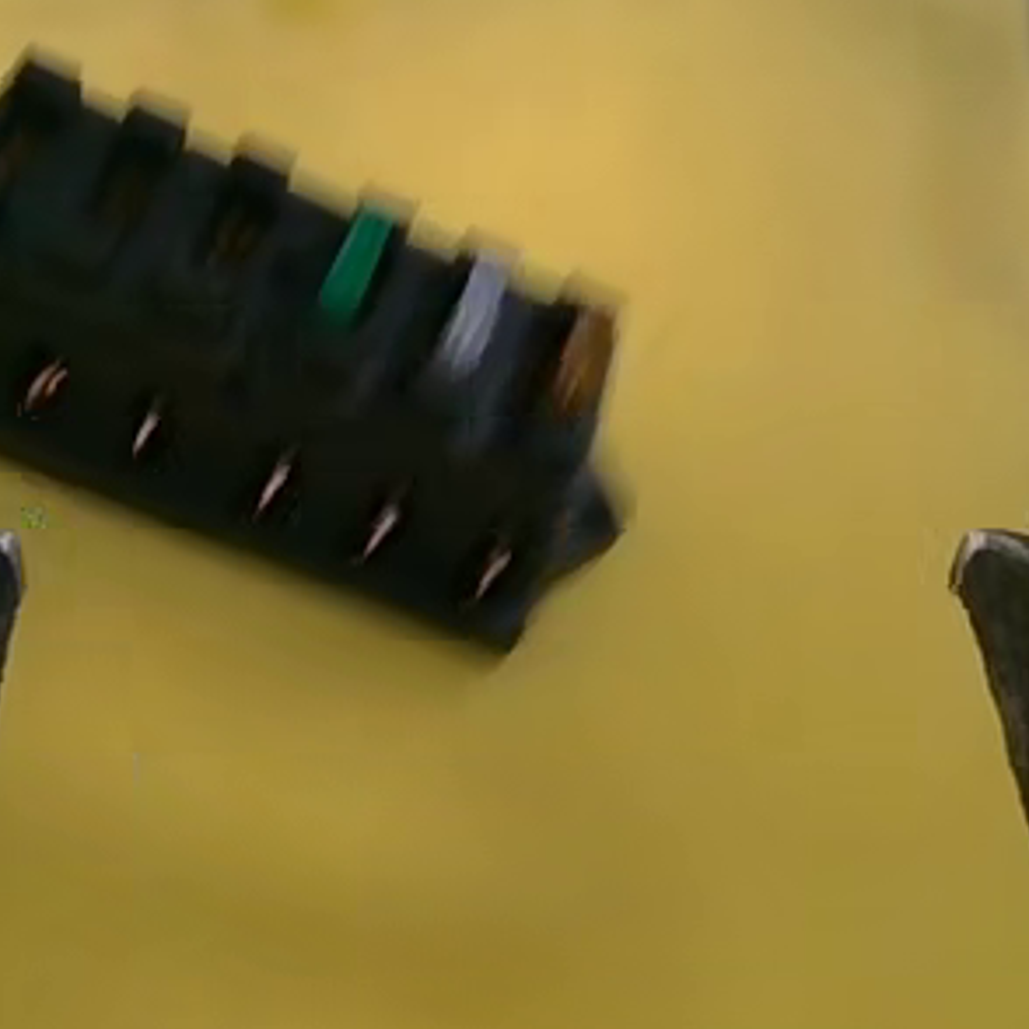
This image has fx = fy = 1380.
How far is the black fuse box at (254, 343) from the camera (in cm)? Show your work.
Physical span ~ 4.4 cm
Edge pixels: (184, 523), (311, 201)
Span in pixels = sqrt((311 - 184)**2 + (523 - 201)**2) = 346 px
Distance = focal length * physical span / span in pixels = 1380 * 4.4 / 346 = 17.5 cm
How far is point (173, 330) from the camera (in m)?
0.163
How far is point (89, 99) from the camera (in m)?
0.174
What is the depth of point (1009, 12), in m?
0.344
